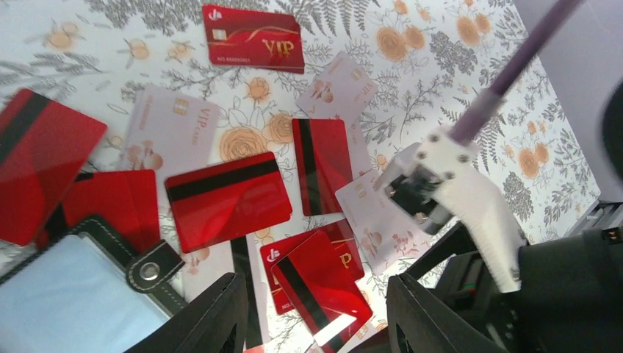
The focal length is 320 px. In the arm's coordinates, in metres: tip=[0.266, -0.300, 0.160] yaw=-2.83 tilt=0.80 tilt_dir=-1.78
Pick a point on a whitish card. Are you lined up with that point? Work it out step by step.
Whitish card: pixel (173, 121)
Where the gripper would land if lowered straight down: (222, 269)
Error right in the picture: about -0.043 m
Error up in the picture: about 0.106 m
Picture right, in the arm's axes = (cos(yaw), sin(yaw)) = (cos(-2.83), sin(-2.83)) = (-0.952, -0.307)
Picture up, in the arm's axes = (-sin(yaw), cos(yaw)) = (0.307, -0.952)
Move = error right * picture right + error up * picture up = -0.043 * (-0.952, -0.307) + 0.106 * (0.307, -0.952) = (0.073, -0.088) m
Target = tip + move = (0.266, -0.300) + (0.073, -0.088) = (0.339, -0.388) m
Distance to move = sqrt(0.073^2 + (-0.088)^2) = 0.114 m
Lined up (within 0.02 m)? 0.114 >= 0.02, so no
